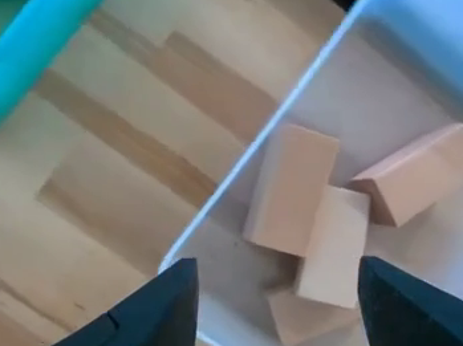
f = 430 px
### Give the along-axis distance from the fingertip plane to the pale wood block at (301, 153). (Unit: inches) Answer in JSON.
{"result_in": 4.3}

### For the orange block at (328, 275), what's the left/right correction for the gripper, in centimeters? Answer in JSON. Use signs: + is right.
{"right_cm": 3.2}

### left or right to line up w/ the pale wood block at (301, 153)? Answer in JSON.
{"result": "right"}

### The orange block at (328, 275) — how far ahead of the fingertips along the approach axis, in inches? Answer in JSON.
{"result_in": 3.6}

